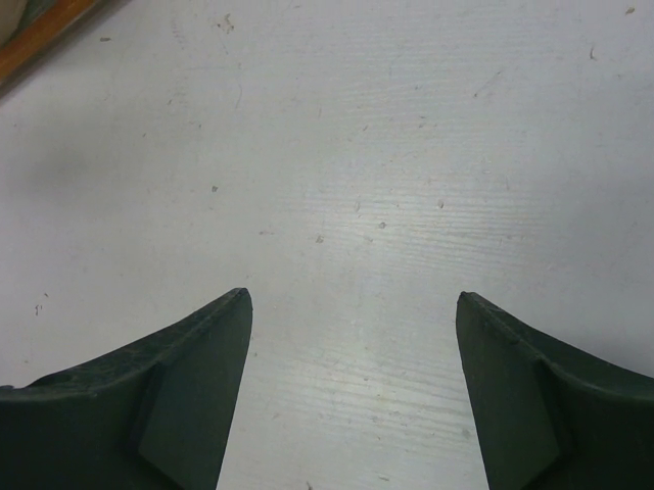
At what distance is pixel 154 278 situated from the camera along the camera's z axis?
345 mm

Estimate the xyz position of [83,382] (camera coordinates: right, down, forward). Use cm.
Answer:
(-3.9, 2.2, 7.5)

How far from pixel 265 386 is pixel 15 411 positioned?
0.850ft

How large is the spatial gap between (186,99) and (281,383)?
0.737ft

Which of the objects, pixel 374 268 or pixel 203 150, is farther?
pixel 203 150

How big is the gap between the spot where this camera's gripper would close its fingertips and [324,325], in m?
0.140

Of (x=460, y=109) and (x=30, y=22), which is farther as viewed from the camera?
(x=30, y=22)

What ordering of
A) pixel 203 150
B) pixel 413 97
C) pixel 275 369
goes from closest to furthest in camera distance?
pixel 413 97
pixel 275 369
pixel 203 150

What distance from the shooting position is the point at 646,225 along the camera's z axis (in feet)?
0.706

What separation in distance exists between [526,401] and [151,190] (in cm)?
33.0

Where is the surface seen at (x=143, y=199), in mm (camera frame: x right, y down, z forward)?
(-142, -35, 357)

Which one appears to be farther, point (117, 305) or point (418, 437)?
point (117, 305)

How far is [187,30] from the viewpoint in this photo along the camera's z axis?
356 mm

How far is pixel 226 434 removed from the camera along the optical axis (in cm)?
12.5

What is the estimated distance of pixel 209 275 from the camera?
0.325 m

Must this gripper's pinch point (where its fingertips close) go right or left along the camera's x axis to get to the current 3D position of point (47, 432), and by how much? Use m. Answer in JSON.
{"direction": "left", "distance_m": 0.042}

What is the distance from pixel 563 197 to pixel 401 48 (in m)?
0.138

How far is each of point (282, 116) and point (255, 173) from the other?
0.043 metres

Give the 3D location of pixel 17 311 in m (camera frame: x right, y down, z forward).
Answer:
(-0.268, 0.058, 0.405)

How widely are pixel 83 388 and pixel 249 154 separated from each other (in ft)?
0.869

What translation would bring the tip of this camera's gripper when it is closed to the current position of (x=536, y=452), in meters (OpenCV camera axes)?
(0.030, 0.021, -0.070)

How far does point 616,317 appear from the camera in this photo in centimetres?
21.7

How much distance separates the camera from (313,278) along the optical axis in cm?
29.1

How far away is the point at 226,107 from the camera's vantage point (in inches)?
13.10

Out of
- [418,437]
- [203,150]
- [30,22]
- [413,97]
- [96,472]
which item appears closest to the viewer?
[96,472]

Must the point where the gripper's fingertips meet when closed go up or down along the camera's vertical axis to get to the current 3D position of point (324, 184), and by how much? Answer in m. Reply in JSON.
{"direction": "up", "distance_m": 0.058}

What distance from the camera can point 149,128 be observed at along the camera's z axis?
36.2cm
